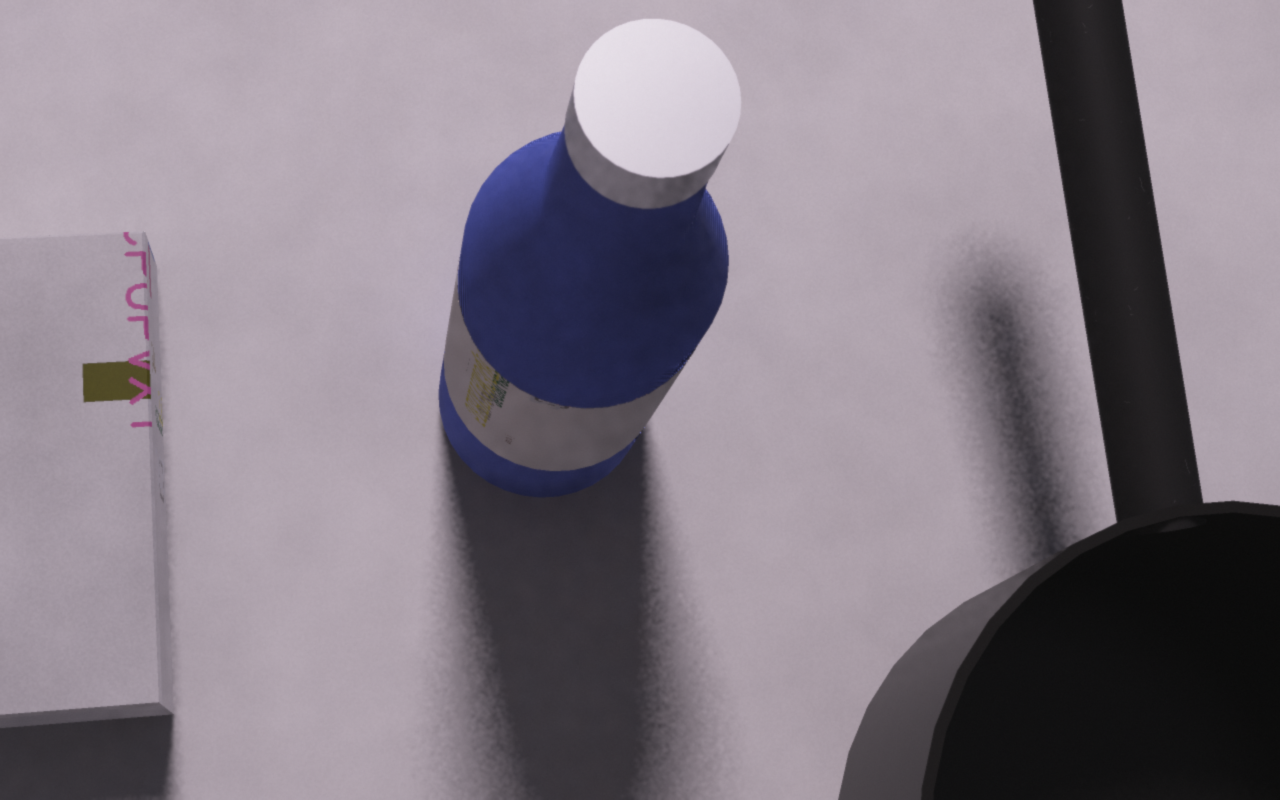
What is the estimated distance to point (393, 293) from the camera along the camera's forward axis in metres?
0.57

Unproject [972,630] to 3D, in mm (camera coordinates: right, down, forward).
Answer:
(83, 57, 485)

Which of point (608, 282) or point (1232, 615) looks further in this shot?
point (1232, 615)

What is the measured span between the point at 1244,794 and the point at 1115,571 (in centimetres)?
7.4

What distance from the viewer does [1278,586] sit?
0.55 m

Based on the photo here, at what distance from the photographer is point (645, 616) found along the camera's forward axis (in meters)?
0.56

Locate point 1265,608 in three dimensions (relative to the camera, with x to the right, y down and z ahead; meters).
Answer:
(0.181, 0.060, 0.564)

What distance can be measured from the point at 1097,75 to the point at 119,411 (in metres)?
0.27

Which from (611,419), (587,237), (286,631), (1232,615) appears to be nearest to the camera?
(587,237)

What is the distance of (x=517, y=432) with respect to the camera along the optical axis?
0.49 m

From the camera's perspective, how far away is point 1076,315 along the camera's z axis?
0.60 meters

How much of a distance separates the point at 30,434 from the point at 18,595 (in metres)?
0.04

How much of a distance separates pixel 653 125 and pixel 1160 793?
309 millimetres

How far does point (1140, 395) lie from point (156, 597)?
0.26 metres

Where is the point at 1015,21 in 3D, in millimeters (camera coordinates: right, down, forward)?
(119, -120, 618)

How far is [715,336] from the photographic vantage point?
1.905ft

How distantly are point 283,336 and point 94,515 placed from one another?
8.2 centimetres

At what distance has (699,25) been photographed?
1.978ft

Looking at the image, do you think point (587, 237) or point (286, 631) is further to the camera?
point (286, 631)

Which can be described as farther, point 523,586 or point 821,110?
point 821,110

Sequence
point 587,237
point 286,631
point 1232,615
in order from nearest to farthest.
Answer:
point 587,237 → point 286,631 → point 1232,615

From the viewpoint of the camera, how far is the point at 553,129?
0.59m

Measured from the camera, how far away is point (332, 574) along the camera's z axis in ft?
1.80
